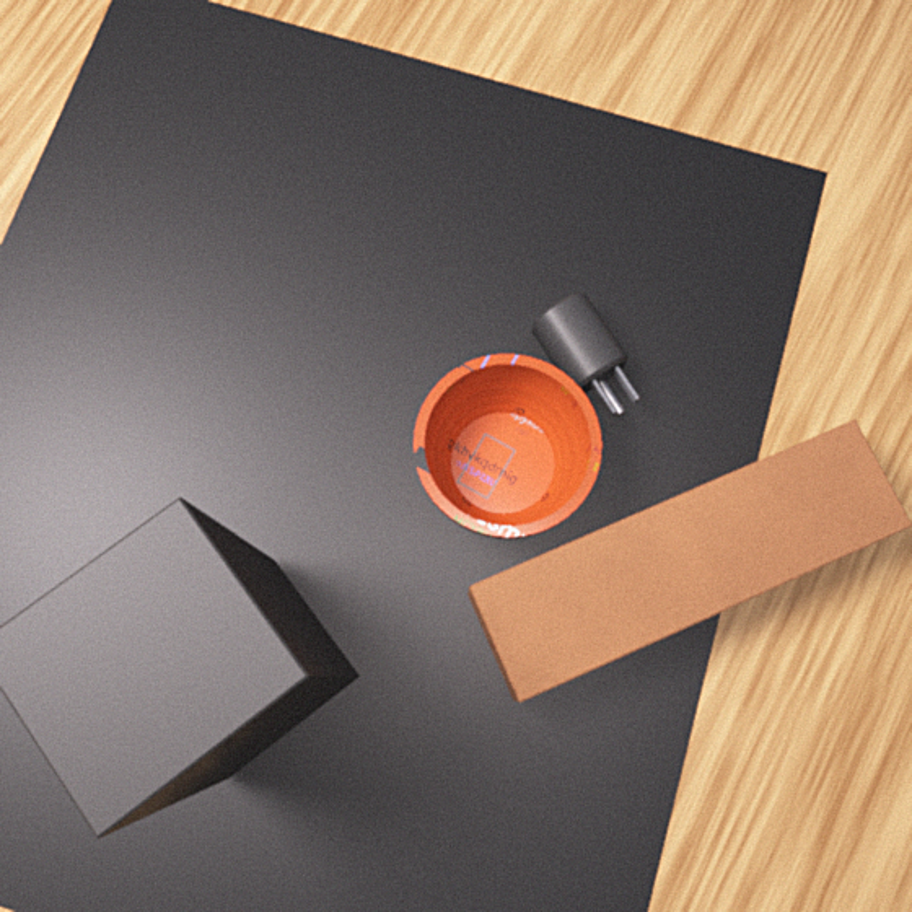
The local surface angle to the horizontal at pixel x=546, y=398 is 72 deg.
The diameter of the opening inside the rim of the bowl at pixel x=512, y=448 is 7.3 cm.
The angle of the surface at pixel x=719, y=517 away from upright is 90 deg.
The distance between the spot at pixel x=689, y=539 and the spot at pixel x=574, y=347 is 10.3 cm.
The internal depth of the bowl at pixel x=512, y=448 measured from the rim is 3.8 cm.
